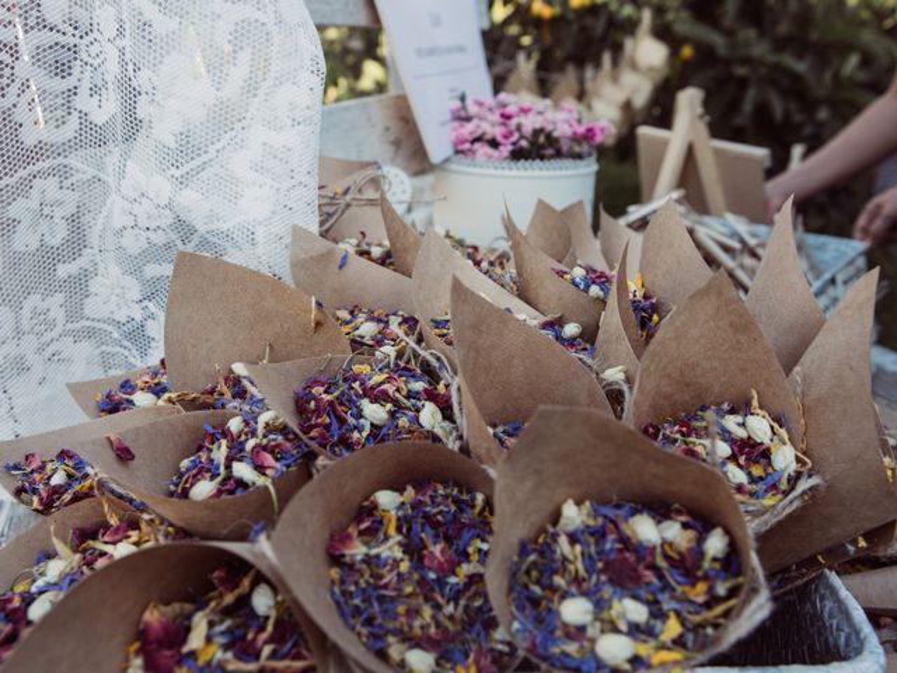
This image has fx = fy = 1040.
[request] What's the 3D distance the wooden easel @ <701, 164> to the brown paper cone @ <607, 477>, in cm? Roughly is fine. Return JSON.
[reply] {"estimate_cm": 58}
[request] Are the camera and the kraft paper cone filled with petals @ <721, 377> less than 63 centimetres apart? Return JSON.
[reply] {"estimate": true}
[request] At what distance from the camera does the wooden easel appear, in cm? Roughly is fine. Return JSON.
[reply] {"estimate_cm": 91}
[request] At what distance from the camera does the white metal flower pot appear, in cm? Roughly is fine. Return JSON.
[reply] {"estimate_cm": 81}
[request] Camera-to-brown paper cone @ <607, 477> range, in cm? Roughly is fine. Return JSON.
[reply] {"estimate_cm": 39}
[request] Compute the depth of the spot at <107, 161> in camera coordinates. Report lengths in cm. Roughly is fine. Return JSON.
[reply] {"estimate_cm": 53}
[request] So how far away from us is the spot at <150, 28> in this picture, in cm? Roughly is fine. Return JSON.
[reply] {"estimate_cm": 52}
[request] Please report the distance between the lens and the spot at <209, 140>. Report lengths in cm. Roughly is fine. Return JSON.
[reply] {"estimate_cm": 54}
